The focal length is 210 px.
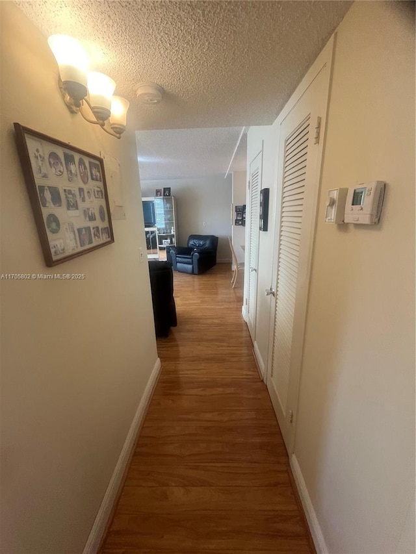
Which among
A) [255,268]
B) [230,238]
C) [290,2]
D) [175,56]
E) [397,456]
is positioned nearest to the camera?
[397,456]

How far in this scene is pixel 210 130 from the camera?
2352 mm

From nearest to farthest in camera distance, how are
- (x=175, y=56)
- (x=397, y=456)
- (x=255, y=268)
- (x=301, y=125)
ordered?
(x=397, y=456) < (x=175, y=56) < (x=301, y=125) < (x=255, y=268)

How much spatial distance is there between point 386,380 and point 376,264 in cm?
32

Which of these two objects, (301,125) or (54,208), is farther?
(301,125)

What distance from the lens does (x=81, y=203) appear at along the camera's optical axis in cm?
93

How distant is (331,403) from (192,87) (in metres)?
1.63

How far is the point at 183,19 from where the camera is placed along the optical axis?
715mm

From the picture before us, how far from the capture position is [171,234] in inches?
243

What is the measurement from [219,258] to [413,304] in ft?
19.8

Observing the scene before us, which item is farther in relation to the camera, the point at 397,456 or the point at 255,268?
the point at 255,268

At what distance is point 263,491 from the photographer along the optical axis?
121 centimetres

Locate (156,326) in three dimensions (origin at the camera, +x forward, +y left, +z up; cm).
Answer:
(280, 68, -66)

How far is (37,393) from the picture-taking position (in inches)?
27.9

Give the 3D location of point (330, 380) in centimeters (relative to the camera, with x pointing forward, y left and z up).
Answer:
(86, -50, -43)

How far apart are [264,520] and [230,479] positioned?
242 mm

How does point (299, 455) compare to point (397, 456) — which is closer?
point (397, 456)

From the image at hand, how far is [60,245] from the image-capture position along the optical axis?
0.80m

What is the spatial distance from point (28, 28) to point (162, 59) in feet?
1.51

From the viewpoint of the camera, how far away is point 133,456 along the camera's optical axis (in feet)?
4.60

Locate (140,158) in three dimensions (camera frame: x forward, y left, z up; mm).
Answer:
(3619, 1175, 2046)

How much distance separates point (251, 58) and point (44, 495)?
6.13 feet

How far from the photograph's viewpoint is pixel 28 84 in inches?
27.4
